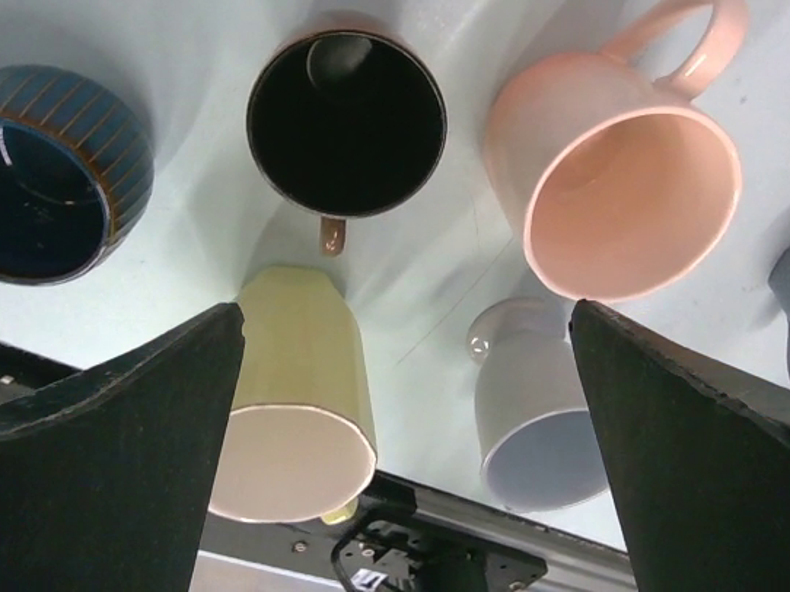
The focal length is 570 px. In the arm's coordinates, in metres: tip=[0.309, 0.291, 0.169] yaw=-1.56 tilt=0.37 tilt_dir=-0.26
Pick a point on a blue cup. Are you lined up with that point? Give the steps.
Blue cup: at (45, 161)
Spot straight below the gripper: (388, 195)
Offset right in the image ≈ -0.155 m
Offset up in the image ≈ -0.007 m, ignoring height (the point only appears above the landing spot because of the viewpoint)
Image right, in the arm's axes = (cos(yaw), sin(yaw)) = (cos(-1.56), sin(-1.56)) = (0.011, -1.000)
Image up, in the arm's axes = (-sin(yaw), cos(yaw)) = (1.000, 0.011)
Move = offset right × image right + offset up × image up = -0.155 × (0.011, -1.000) + (-0.007) × (1.000, 0.011) = (-0.009, 0.155) m
Target = tip + move = (0.309, 0.291) + (-0.009, 0.155) = (0.300, 0.446) m
Distance to move = √((-0.009)² + 0.155²) = 0.155 m
Lined up (within 0.02 m)? 0.155 ≥ 0.02, so no
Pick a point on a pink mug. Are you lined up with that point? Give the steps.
Pink mug: at (615, 180)
Spot straight below the gripper: (388, 195)
Offset right in the image ≈ 0.120 m
Offset up in the image ≈ -0.029 m, ignoring height (the point only appears above the landing spot because of the viewpoint)
Image right, in the arm's axes = (cos(yaw), sin(yaw)) = (cos(-1.56), sin(-1.56)) = (0.011, -1.000)
Image up, in the arm's axes = (-sin(yaw), cos(yaw)) = (1.000, 0.011)
Move = offset right × image right + offset up × image up = 0.120 × (0.011, -1.000) + (-0.029) × (1.000, 0.011) = (-0.028, -0.120) m
Target = tip + move = (0.309, 0.291) + (-0.028, -0.120) = (0.281, 0.171) m
Distance to move = √((-0.028)² + (-0.120)²) = 0.123 m
Lined up (within 0.02 m)? 0.123 ≥ 0.02, so no
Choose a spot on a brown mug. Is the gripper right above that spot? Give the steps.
Brown mug: at (347, 110)
Spot straight below the gripper: (388, 195)
Offset right in the image ≈ -0.014 m
Offset up in the image ≈ 0.010 m
Image right, in the arm's axes = (cos(yaw), sin(yaw)) = (cos(-1.56), sin(-1.56)) = (0.011, -1.000)
Image up, in the arm's axes = (-sin(yaw), cos(yaw)) = (1.000, 0.011)
Move = offset right × image right + offset up × image up = -0.014 × (0.011, -1.000) + 0.010 × (1.000, 0.011) = (0.010, 0.014) m
Target = tip + move = (0.309, 0.291) + (0.010, 0.014) = (0.319, 0.305) m
Distance to move = √(0.010² + 0.014²) = 0.017 m
Lined up (within 0.02 m)? 0.017 < 0.02, so yes
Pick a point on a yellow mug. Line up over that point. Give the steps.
Yellow mug: at (298, 457)
Spot straight below the gripper: (388, 195)
Offset right in the image ≈ -0.044 m
Offset up in the image ≈ -0.116 m
Image right, in the arm's axes = (cos(yaw), sin(yaw)) = (cos(-1.56), sin(-1.56)) = (0.011, -1.000)
Image up, in the arm's axes = (-sin(yaw), cos(yaw)) = (1.000, 0.011)
Move = offset right × image right + offset up × image up = -0.044 × (0.011, -1.000) + (-0.116) × (1.000, 0.011) = (-0.116, 0.043) m
Target = tip + move = (0.309, 0.291) + (-0.116, 0.043) = (0.193, 0.334) m
Distance to move = √((-0.116)² + 0.043²) = 0.124 m
Lined up before moving (within 0.02 m)? 0.124 ≥ 0.02, so no
